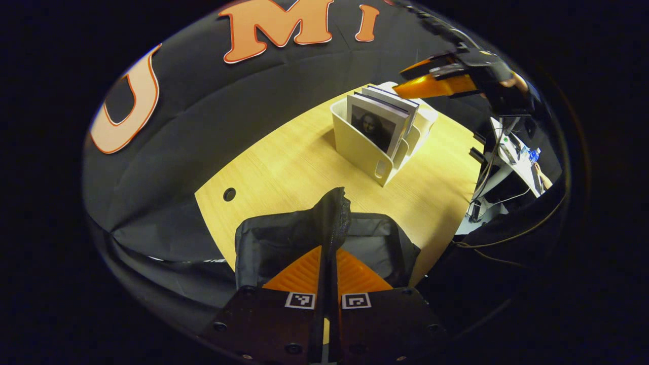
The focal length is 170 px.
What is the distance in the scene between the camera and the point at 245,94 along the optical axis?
379 millimetres

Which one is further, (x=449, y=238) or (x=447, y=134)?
(x=447, y=134)

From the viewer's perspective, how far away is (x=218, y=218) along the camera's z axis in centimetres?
46.2

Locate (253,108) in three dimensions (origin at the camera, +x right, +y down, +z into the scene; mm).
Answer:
(-233, -297, 449)

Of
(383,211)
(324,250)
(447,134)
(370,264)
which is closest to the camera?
(324,250)

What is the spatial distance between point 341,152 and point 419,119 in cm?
32.0

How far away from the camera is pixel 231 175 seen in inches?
21.33

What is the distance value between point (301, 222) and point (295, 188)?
0.14 meters

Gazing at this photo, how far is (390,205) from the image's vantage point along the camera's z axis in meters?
0.45

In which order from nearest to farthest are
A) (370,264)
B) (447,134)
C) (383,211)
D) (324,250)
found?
(324,250), (370,264), (383,211), (447,134)

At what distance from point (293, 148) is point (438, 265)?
662mm

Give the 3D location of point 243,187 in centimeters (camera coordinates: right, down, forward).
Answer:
(-27.8, 0.4, 51.3)

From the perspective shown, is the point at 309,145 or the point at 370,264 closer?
the point at 370,264

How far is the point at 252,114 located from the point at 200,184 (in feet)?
1.23

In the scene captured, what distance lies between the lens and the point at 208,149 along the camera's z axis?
0.44 m

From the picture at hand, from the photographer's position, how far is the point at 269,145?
59.2 cm

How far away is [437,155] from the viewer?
1.712ft

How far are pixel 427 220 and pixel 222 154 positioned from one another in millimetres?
744

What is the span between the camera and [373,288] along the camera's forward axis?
76 mm

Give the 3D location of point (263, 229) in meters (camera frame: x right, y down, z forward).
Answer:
(-0.149, 0.123, 0.373)

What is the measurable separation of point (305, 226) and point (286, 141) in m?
0.39

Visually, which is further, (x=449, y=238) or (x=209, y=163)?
(x=209, y=163)

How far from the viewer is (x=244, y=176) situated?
534 millimetres
